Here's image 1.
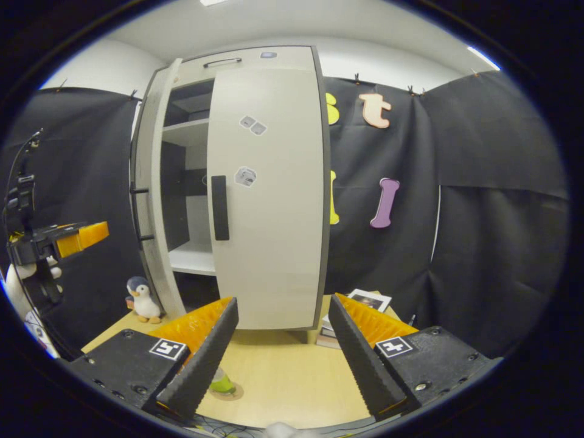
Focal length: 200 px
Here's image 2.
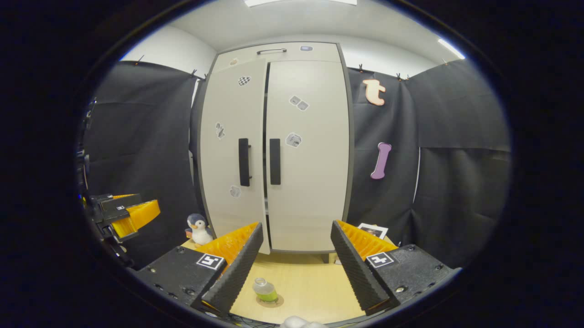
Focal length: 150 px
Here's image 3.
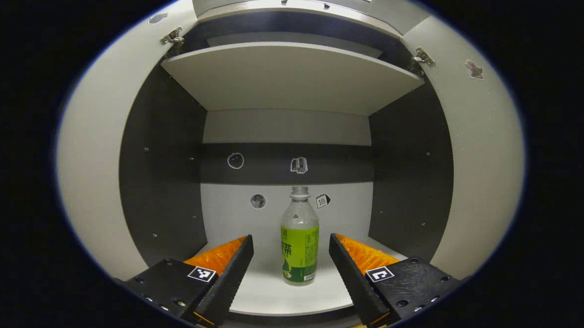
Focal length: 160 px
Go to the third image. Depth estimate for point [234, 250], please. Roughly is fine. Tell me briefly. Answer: About 11 centimeters from the camera.
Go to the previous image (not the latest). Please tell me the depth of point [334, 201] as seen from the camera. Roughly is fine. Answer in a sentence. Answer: It's 44 centimeters away.
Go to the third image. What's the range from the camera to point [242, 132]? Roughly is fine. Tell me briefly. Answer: Looks like 37 centimeters.
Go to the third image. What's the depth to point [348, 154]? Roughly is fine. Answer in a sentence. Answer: It's roughly 41 centimeters from the lens.
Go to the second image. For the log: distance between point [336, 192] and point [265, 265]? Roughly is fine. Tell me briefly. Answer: Roughly 52 centimeters.
